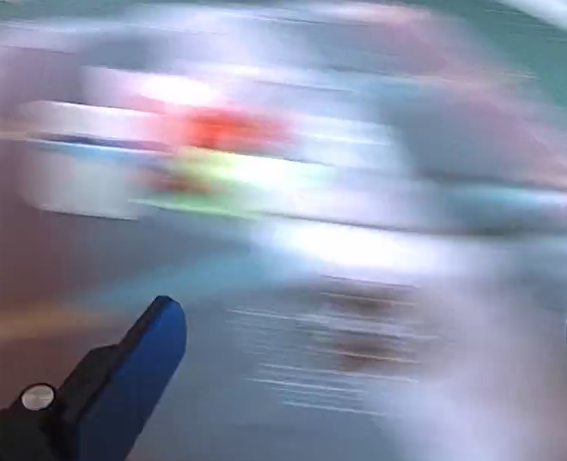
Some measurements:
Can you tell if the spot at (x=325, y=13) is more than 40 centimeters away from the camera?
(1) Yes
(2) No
(1) Yes

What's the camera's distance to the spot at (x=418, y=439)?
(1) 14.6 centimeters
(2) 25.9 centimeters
(2) 25.9 centimeters

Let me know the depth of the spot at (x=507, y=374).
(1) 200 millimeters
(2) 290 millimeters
(2) 290 millimeters

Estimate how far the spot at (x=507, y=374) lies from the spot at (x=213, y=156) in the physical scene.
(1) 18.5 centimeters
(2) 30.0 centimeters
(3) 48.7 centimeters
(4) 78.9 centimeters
(2) 30.0 centimeters

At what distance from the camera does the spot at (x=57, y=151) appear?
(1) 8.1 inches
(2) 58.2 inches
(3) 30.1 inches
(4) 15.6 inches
(4) 15.6 inches

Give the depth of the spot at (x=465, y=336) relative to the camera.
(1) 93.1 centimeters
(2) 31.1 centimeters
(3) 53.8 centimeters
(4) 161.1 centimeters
(2) 31.1 centimeters

